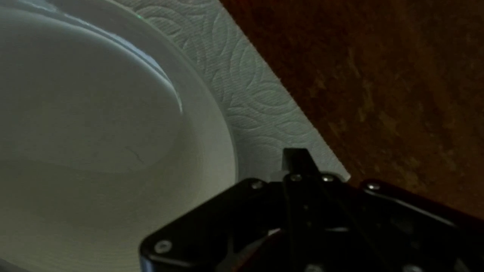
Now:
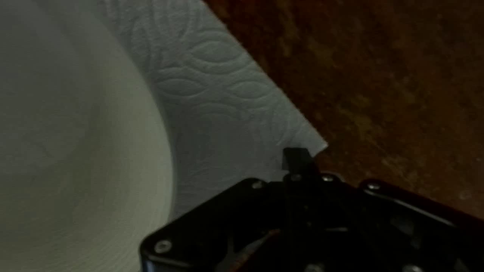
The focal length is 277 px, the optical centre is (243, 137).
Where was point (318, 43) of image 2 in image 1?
[388, 116]
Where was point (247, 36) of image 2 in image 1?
[336, 104]
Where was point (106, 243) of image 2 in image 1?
hidden
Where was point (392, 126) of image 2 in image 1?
[434, 185]
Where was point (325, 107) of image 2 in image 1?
[383, 162]
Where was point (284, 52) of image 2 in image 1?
[361, 118]
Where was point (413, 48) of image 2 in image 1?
[461, 130]
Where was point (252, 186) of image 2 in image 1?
on the gripper
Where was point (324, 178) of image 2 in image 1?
on the gripper
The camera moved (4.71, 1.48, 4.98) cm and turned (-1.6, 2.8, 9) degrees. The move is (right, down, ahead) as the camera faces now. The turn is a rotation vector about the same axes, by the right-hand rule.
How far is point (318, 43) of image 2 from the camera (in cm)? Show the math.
In image 1: (388, 116)
Lens distortion: small
Corrected for the turn = (388, 116) rotated by (1.6, -2.8, -9) degrees = (366, 88)
Disparity in x = 366 - 318 = 48 px
Pixels from centre = 366 - 243 = 123 px
Depth = (focal length * move right - pixels from centre * move ahead) / disparity = (277 * 4.71 - 123 * 4.98) / 48 = (1304.67 - 612.54) / 48 = 692.13 / 48 = 14.4 cm
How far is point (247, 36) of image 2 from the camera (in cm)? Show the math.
In image 1: (336, 104)
Lens distortion: small
Corrected for the turn = (336, 104) rotated by (1.6, -2.8, -9) degrees = (315, 84)
Disparity in x = 315 - 247 = 68 px
Pixels from centre = 315 - 243 = 72 px
Depth = (focal length * move right - pixels from centre * move ahead) / disparity = (277 * 4.71 - 72 * 4.98) / 68 = (1304.67 - 358.56) / 68 = 946.11 / 68 = 13.9 cm
